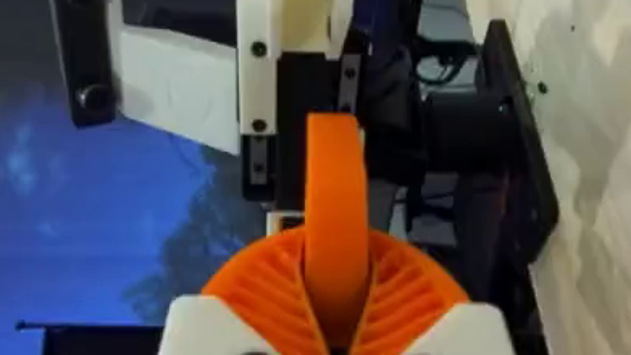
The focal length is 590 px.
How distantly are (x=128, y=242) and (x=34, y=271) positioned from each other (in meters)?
0.398

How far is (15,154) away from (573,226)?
292.4cm

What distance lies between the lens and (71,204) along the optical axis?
268.2cm

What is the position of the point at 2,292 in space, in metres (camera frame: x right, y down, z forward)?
(-1.304, 0.483, 2.458)

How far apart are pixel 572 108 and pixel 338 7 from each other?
0.187m

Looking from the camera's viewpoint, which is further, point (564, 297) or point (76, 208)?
point (76, 208)

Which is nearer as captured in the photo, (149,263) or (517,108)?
(517,108)

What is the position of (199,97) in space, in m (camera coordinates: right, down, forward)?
(-0.066, -0.045, 0.340)

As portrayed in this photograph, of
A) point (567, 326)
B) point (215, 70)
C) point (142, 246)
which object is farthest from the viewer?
point (142, 246)

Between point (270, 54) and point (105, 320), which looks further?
point (105, 320)

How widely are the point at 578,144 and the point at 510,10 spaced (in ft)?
0.550

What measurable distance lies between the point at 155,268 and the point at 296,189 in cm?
234.1

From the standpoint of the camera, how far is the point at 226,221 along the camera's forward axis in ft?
8.699

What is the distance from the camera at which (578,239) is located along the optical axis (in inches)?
13.66

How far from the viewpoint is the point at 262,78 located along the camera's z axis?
0.295 m

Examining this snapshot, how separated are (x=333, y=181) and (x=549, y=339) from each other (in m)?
0.300

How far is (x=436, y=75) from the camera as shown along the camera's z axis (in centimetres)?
122.3

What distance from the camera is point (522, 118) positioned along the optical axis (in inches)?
16.48

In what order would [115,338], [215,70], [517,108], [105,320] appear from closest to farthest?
[215,70] → [517,108] → [115,338] → [105,320]

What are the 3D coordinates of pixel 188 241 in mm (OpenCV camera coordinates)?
(-562, 282, 2601)

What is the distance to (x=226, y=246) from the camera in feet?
8.498

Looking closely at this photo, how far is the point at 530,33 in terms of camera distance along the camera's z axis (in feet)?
1.417

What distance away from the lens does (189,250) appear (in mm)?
2574
